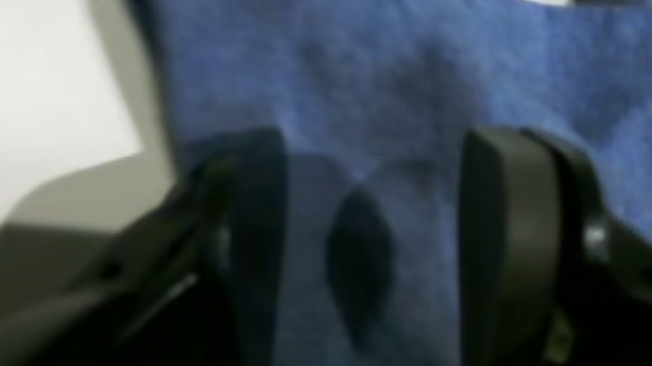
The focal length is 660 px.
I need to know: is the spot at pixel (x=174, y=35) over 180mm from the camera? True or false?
false

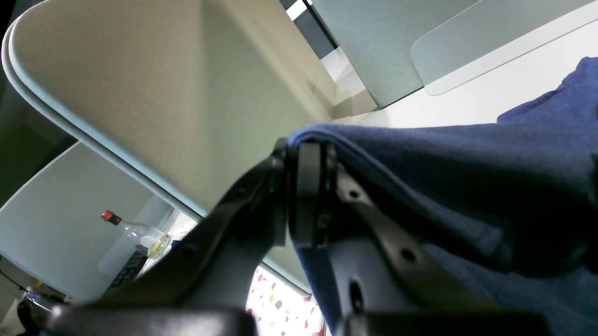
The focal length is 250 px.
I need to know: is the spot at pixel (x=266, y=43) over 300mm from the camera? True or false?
true

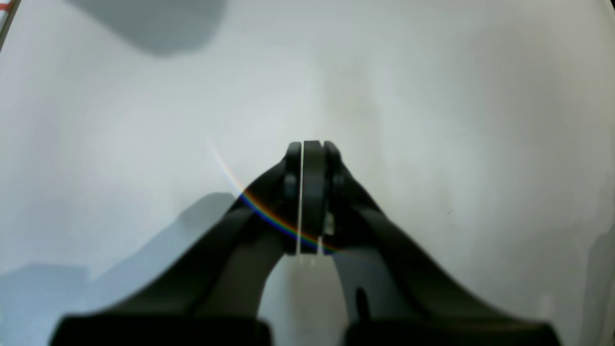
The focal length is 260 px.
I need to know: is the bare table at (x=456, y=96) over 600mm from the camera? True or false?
false

